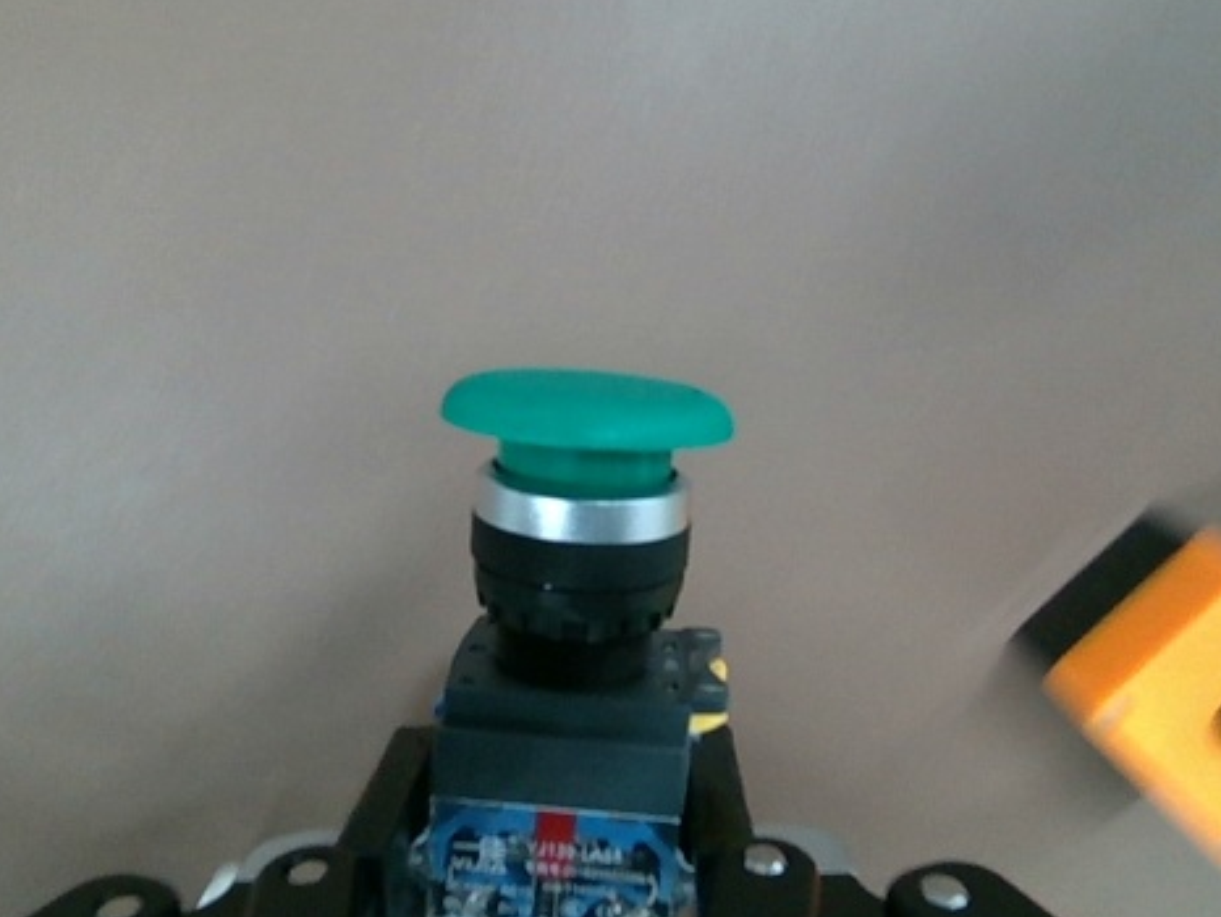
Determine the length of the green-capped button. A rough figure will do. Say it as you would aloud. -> four centimetres
